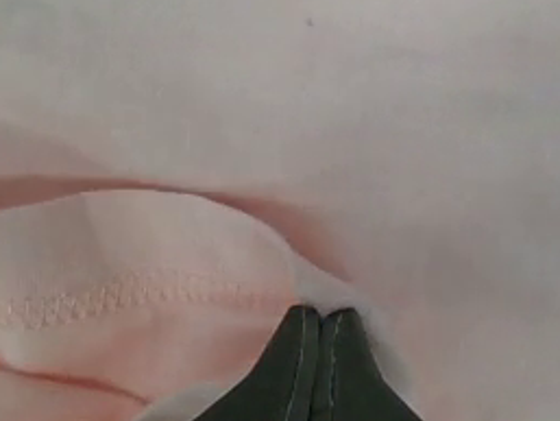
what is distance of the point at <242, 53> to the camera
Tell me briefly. The point at <242, 53> sits 0.161 metres from the camera.
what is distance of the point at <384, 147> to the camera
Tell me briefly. The point at <384, 147> sits 0.162 metres from the camera.
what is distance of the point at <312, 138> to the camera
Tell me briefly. The point at <312, 138> sits 0.164 metres from the camera.
